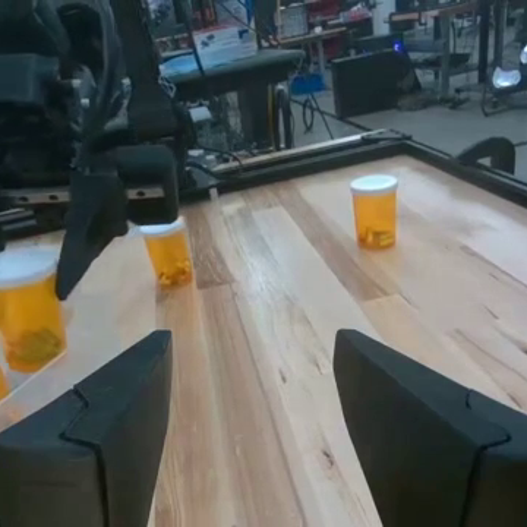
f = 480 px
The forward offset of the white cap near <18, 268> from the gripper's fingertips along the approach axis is 16.6 centimetres.
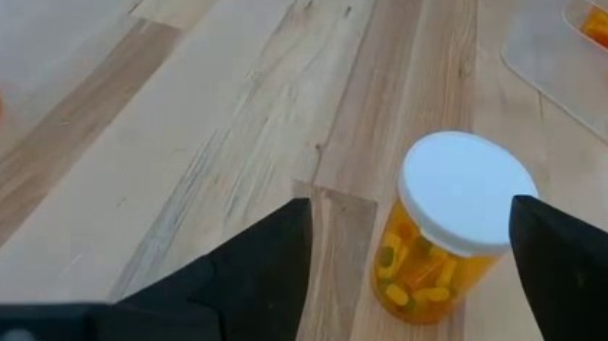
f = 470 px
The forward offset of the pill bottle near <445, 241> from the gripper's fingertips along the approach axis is 2.7 centimetres.
